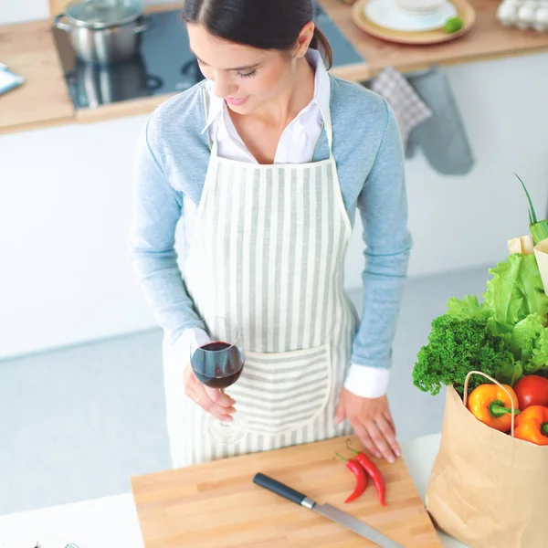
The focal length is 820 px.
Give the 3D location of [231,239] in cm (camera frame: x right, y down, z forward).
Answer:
(-7, -6, 132)

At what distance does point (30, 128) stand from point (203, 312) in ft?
3.63

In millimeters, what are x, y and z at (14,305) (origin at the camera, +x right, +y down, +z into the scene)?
(-888, 108, 2791)

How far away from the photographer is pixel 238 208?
129cm

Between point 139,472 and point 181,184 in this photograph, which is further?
point 139,472

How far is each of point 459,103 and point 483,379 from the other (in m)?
1.87

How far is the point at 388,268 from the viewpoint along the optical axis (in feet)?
4.57

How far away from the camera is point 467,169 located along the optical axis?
2754 mm

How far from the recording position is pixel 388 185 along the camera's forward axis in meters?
1.31

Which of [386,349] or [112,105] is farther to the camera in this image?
[112,105]

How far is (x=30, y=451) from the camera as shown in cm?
258

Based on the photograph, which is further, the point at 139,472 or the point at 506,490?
the point at 139,472

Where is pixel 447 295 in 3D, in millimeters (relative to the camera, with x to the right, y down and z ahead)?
(668, 82, 3137)

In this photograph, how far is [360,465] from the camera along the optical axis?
1.30 meters

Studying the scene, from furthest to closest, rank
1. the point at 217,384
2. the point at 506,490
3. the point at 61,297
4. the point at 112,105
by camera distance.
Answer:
the point at 61,297 > the point at 112,105 > the point at 217,384 > the point at 506,490

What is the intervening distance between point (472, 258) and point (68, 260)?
1548mm

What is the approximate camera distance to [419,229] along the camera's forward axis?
3.03m

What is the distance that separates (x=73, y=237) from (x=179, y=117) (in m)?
1.50

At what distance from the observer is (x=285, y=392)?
1.44 m

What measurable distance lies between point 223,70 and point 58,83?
1440mm

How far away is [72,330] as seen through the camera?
115 inches

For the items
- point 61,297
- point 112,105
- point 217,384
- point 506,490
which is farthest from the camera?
point 61,297

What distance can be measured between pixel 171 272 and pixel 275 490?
413 millimetres
